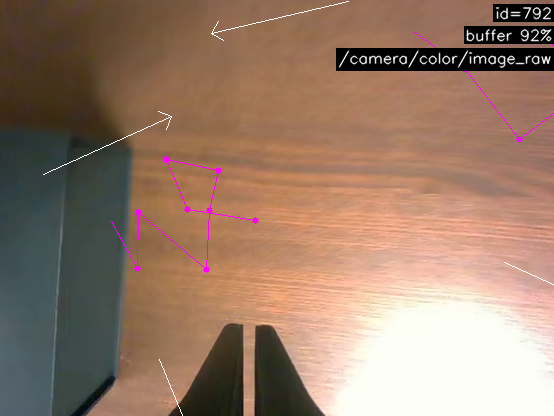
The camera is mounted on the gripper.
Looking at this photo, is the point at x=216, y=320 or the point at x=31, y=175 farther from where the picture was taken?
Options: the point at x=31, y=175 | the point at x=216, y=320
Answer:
the point at x=216, y=320
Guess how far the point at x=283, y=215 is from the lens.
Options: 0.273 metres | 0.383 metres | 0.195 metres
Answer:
0.273 metres
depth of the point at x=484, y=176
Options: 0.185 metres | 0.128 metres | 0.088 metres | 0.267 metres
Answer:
0.267 metres
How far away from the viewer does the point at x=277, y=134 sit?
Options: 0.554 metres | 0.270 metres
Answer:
0.270 metres
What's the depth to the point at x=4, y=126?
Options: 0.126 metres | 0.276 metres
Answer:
0.276 metres
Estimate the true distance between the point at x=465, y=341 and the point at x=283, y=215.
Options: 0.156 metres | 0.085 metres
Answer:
0.156 metres
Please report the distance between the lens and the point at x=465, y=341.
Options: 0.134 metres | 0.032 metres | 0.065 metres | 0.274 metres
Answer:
0.274 metres
